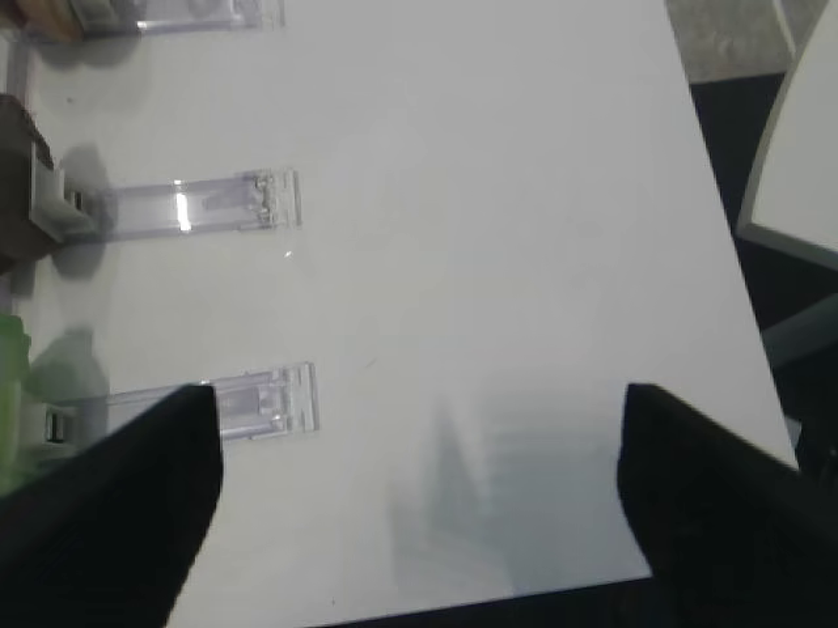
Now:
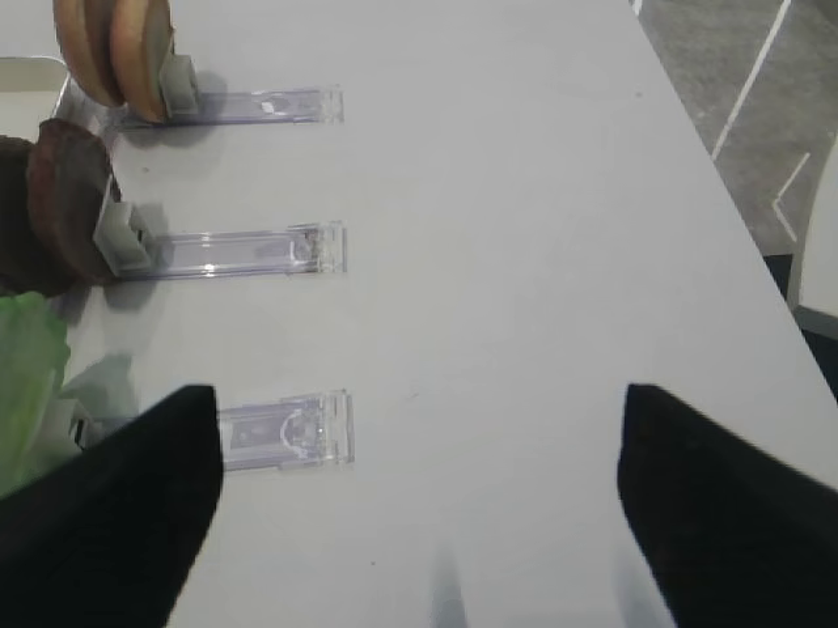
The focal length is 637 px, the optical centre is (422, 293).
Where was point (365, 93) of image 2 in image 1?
out of view
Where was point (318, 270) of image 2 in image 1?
[272, 225]
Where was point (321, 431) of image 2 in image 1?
[287, 401]
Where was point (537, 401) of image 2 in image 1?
[490, 362]
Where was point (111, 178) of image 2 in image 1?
[35, 144]
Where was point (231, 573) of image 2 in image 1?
[217, 538]
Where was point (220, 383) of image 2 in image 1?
[185, 356]
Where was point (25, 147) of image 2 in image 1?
out of view
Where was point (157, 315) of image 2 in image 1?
[111, 283]
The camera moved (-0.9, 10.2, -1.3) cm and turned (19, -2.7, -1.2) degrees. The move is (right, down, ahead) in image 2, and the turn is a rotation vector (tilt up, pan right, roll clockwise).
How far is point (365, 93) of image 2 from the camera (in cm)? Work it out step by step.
Match in image 1: out of view, so can't triangulate
Estimated depth ≈ 50.9 cm
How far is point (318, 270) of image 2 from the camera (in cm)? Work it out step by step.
Match in image 1: (272, 225)
Lens distortion: small
With the camera's turn undone = (272, 225) rotated by (-19, 2.7, 1.2) degrees = (300, 436)
Parallax in y = 436 - 270 = 166 px
Pixels from centre = 436 - 293 = 143 px
Depth = (focal length × move down - pixels from centre × move ahead) / parallax = (637 × 10.2 - 143 × (-1.3)) / 166 = (6497.4 - (-185.9)) / 166 = 6683.3 / 166 = 40.3 cm
